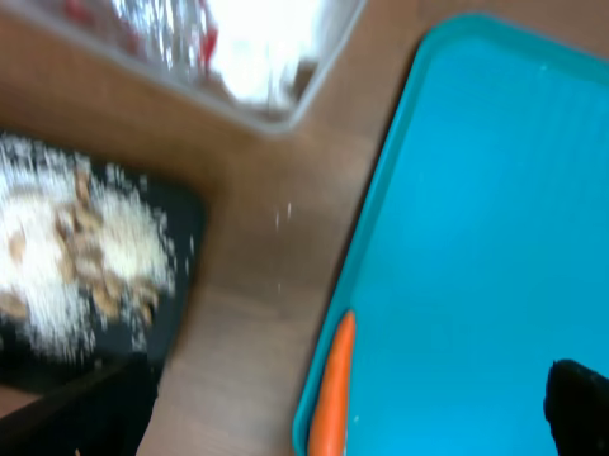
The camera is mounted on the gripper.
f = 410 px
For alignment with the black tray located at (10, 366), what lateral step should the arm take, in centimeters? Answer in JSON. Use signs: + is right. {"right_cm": -28.2}
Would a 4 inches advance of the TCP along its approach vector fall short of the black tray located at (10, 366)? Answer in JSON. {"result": true}
